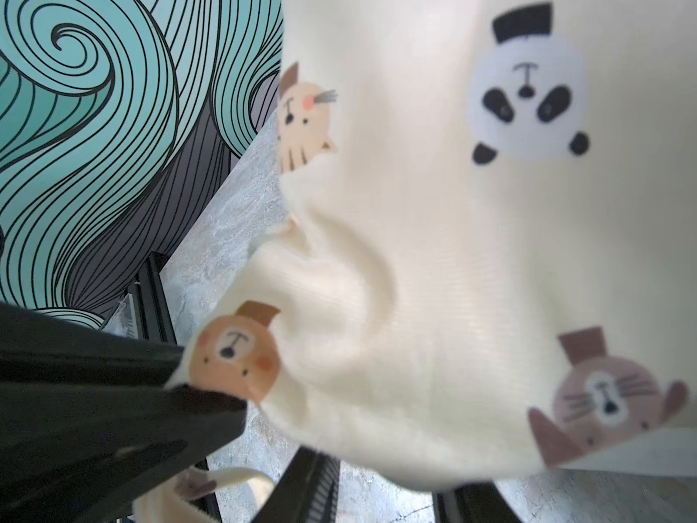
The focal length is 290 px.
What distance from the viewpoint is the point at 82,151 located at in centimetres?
39.3

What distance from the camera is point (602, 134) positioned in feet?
0.20

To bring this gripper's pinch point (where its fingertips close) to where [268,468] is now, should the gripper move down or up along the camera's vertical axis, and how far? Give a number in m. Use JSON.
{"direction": "down", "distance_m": 0.095}

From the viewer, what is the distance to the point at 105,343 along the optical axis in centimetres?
7.8

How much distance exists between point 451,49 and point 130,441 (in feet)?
0.41

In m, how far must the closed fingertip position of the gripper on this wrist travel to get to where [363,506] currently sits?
0.12

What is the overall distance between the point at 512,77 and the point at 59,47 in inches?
18.48

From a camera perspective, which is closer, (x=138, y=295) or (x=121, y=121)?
(x=121, y=121)

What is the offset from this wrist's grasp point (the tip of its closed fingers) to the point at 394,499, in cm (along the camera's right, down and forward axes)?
(1.8, 7.6, 7.0)

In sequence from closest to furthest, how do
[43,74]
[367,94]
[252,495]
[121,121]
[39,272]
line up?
[367,94] < [252,495] < [43,74] < [121,121] < [39,272]

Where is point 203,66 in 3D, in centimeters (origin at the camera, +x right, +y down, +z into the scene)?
(-19.1, -24.3, 40.6)

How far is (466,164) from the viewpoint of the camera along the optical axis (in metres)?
0.07

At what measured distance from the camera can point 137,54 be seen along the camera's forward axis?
14.64 inches

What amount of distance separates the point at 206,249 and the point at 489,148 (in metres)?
0.41

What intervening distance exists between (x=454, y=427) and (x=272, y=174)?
14.24 inches

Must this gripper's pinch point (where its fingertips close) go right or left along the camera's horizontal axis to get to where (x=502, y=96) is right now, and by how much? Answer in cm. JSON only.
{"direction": "right", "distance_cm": 2.8}

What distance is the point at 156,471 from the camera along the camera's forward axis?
86 mm

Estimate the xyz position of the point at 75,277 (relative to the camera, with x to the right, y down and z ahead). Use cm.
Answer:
(-40.5, 2.2, 47.5)

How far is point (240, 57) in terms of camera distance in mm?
424

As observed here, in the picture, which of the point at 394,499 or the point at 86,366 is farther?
the point at 394,499

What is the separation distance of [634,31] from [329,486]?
4.96 inches

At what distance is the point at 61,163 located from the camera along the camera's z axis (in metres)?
0.39

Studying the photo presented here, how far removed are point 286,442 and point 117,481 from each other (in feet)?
0.53

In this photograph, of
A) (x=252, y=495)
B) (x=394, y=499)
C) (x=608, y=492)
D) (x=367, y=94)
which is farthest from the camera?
(x=252, y=495)

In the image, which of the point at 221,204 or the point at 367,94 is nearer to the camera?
the point at 367,94

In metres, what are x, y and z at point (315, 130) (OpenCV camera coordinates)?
(-0.010, -0.038, 0.092)

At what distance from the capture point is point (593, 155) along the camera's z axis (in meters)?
0.06
